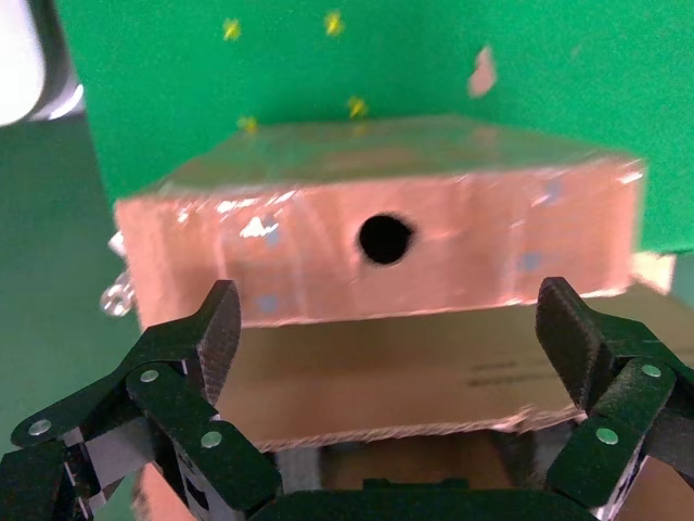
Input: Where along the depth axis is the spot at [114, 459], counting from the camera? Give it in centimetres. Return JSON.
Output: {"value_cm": 9.7}
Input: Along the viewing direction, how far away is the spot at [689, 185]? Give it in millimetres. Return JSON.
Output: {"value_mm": 378}
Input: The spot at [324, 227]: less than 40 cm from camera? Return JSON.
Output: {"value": true}
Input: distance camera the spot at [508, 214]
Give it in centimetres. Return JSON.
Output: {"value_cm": 16.1}
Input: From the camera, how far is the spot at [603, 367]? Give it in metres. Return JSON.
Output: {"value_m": 0.110}
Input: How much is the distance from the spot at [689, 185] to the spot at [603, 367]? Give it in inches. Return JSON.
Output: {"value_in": 14.0}
